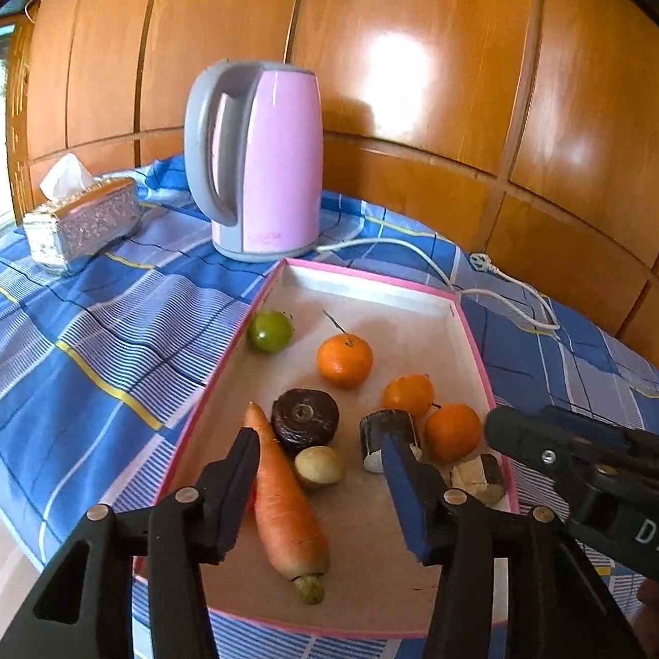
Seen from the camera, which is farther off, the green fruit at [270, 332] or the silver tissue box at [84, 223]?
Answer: The silver tissue box is further away.
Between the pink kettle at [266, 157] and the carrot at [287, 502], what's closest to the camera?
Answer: The carrot.
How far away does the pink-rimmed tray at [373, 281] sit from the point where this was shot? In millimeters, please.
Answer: Depth: 305mm.
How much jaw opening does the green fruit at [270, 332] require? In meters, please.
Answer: 0.03m or so.
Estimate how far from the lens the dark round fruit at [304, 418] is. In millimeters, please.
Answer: Roughly 175mm.
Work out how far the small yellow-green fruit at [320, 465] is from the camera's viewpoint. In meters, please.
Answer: Looks like 0.15m.
